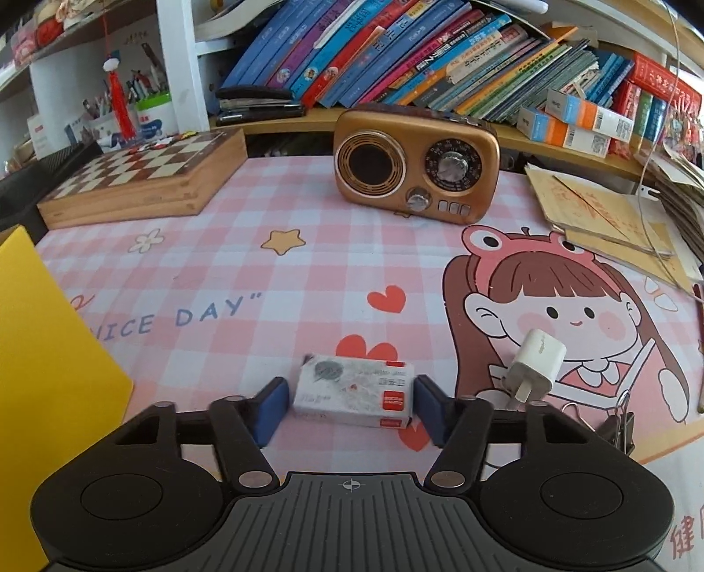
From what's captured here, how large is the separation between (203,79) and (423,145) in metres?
0.335

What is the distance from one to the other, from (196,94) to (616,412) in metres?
0.521

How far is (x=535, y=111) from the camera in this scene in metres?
0.339

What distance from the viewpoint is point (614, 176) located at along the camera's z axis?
0.346 metres

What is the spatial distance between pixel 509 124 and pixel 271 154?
34.7 centimetres

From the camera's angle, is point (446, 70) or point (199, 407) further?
point (446, 70)

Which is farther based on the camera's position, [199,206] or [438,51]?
[438,51]

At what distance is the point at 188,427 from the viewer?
0.264ft

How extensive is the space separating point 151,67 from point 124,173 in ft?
1.153

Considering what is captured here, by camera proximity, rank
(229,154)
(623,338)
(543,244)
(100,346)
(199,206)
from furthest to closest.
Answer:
(229,154)
(199,206)
(543,244)
(623,338)
(100,346)

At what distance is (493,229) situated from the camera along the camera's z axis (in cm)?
26.6

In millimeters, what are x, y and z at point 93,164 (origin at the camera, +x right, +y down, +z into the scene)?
(-376, -201, 332)

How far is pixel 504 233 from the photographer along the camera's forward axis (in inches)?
10.36

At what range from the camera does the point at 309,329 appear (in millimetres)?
192

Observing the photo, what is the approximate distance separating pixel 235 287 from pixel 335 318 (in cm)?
7.5

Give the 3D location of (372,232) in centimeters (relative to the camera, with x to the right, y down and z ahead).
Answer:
(1.6, -5.7, 25.8)

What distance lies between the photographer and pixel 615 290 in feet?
0.706

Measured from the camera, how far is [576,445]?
0.204ft

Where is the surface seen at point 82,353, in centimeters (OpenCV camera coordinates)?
(-13.1, 2.4, 11.7)

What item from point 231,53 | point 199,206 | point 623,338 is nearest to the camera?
point 623,338

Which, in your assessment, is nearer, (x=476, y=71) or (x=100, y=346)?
(x=100, y=346)

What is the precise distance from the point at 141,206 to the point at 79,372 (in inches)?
8.95

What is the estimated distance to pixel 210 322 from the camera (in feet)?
0.642
